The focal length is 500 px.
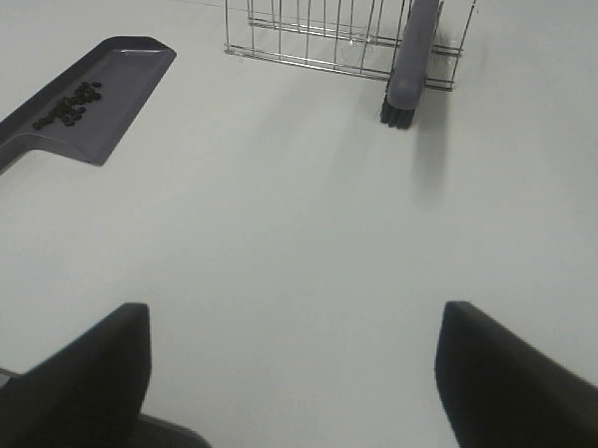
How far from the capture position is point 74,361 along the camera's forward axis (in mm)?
88

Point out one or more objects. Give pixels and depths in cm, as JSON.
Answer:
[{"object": "brush", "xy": [413, 50], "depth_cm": 46.6}, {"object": "dustpan", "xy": [85, 99], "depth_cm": 57.1}, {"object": "rack", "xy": [323, 30], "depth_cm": 69.3}]

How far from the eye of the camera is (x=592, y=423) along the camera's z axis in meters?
0.071

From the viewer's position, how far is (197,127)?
21.68 inches

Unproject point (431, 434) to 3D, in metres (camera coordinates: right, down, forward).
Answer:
(0.091, 0.145, 0.353)

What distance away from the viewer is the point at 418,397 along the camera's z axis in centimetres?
36.8

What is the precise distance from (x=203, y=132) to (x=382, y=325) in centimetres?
28.9

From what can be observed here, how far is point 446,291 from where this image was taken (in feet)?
1.390

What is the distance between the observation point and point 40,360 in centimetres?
37.9

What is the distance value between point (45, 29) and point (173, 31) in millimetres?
171

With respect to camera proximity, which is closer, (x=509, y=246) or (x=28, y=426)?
(x=28, y=426)

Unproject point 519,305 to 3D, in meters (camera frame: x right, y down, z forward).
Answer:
(0.181, 0.067, 0.417)

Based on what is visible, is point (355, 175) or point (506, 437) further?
point (355, 175)

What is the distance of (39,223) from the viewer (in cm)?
45.8

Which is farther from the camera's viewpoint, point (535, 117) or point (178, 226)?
point (535, 117)

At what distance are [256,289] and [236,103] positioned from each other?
258 millimetres

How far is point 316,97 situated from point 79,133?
0.270 meters

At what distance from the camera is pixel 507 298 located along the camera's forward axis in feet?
1.382
